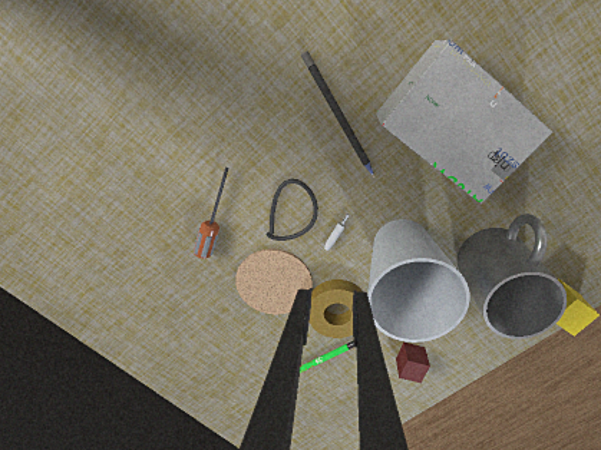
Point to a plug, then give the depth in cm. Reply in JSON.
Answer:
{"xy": [336, 234], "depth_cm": 39.2}

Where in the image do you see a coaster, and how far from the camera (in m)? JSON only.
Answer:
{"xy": [271, 280], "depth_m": 0.435}

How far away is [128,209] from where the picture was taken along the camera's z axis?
416 mm

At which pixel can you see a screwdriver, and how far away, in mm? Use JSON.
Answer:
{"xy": [208, 230], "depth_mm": 394}

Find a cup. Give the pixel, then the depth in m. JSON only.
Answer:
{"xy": [413, 287], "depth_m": 0.381}

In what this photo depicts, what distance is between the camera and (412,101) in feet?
0.899

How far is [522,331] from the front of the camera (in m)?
0.341

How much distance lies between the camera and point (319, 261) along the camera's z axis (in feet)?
1.381

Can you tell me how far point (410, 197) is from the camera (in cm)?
37.1

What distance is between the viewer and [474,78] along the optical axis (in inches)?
10.22

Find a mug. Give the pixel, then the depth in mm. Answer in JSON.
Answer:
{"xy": [519, 295], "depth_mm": 374}

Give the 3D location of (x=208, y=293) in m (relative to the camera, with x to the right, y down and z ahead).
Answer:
(-0.104, 0.076, 0.458)

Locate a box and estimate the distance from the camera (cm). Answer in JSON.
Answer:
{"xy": [462, 121], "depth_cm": 27.6}

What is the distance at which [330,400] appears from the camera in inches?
20.54

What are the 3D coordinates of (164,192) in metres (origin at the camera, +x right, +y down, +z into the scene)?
(-0.141, -0.038, 0.402)

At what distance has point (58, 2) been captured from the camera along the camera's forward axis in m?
0.325
